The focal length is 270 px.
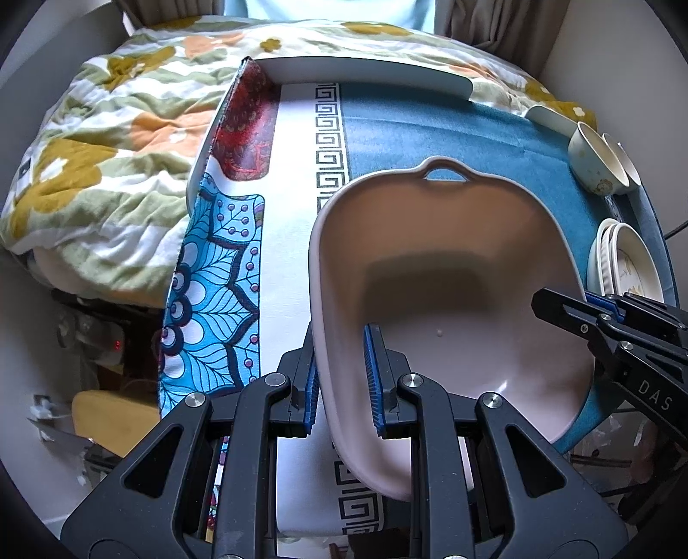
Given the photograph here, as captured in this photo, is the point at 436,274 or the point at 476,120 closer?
the point at 436,274

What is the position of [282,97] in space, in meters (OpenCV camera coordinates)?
(-0.068, -0.184, 0.244)

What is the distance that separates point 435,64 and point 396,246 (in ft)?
2.941

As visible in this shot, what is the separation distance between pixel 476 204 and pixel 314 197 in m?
0.116

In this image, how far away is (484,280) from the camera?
0.169 metres

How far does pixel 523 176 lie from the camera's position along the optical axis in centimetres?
24.4

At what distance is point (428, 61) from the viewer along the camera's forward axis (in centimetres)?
68.2

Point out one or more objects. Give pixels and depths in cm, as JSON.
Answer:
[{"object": "pink basin", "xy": [452, 275], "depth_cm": 17.2}]

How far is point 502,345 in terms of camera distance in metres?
0.151

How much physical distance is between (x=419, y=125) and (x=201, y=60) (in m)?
0.795

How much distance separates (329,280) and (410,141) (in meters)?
0.183

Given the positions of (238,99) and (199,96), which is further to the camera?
(199,96)

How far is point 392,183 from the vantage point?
13.4 cm

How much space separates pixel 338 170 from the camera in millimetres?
210

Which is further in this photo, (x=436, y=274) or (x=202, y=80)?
(x=202, y=80)

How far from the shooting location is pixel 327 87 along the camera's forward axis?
0.256 meters

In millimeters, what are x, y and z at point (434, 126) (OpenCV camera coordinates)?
(99, -152, 251)

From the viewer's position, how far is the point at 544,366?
0.120m
